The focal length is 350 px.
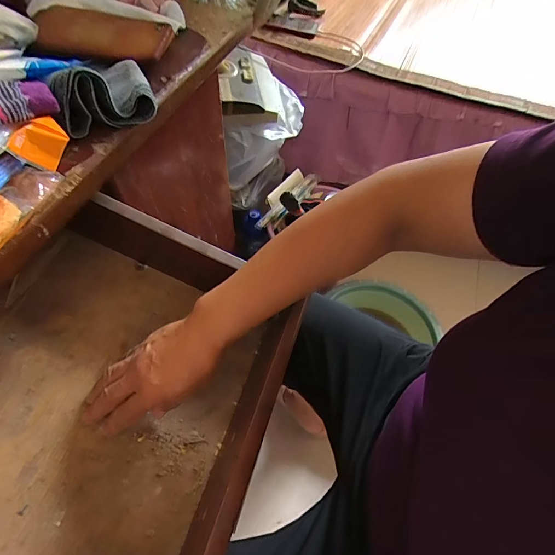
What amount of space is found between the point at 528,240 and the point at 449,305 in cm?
57.9

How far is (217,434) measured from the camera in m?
0.38

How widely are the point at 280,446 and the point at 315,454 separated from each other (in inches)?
3.30

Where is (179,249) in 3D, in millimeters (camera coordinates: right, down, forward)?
(-108, -30, 384)

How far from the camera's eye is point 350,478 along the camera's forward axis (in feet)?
1.33

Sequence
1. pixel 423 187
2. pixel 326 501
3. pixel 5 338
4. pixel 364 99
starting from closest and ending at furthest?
pixel 423 187 < pixel 5 338 < pixel 326 501 < pixel 364 99

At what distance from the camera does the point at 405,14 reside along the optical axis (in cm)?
102.9

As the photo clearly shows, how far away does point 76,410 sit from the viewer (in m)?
0.35

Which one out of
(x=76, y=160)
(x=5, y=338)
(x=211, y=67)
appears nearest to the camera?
(x=76, y=160)

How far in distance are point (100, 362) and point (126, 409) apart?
0.09 meters

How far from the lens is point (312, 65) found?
31.09 inches

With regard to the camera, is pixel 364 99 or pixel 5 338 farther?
pixel 364 99

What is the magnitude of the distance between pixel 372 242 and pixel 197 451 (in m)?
0.28

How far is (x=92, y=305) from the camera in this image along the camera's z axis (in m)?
0.40

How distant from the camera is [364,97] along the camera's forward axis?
834 millimetres

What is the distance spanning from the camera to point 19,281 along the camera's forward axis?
386 millimetres

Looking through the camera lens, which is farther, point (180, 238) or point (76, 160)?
point (180, 238)

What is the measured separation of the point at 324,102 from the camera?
2.697 feet

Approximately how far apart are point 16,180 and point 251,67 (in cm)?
59.0

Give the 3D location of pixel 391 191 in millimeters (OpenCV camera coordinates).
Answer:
(90, -69, 277)

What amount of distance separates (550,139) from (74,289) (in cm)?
45.4

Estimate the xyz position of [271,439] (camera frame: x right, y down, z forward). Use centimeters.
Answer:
(-1.4, 38.6, 83.1)

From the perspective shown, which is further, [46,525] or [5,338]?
[5,338]
